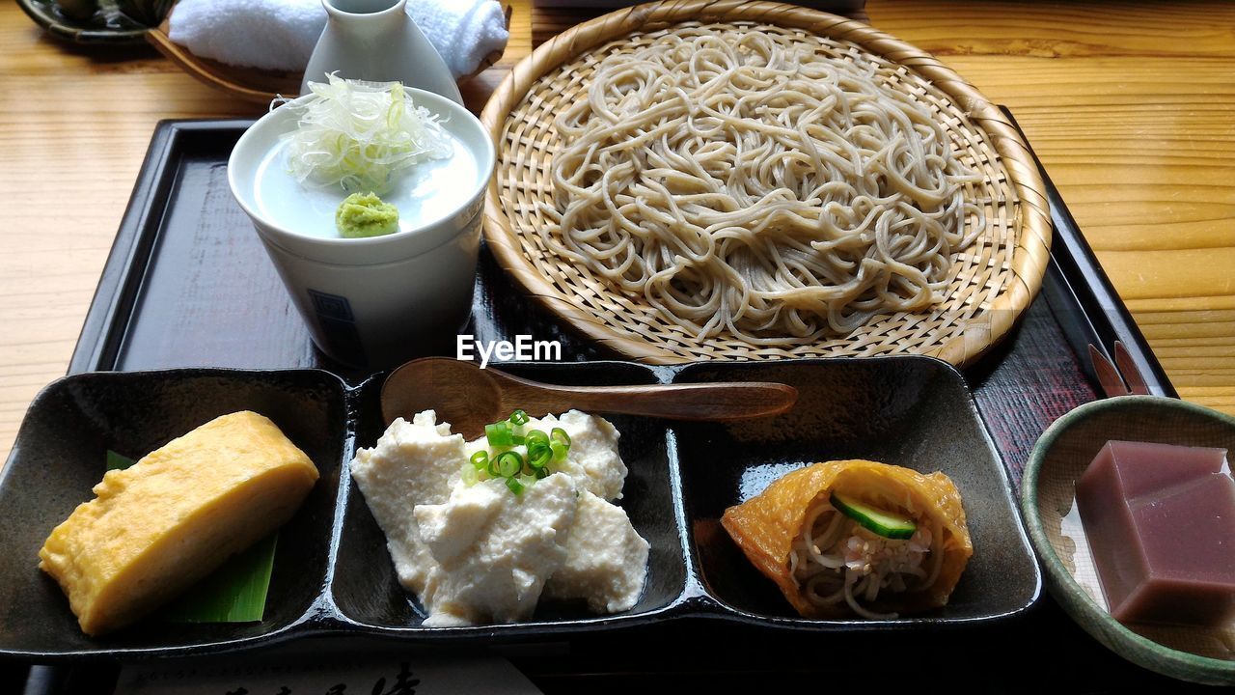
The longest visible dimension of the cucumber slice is 0.02 m.
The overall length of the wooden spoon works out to 0.12 m.
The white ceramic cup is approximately 0.08 m in width.
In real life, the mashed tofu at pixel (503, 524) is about 0.07 m long.
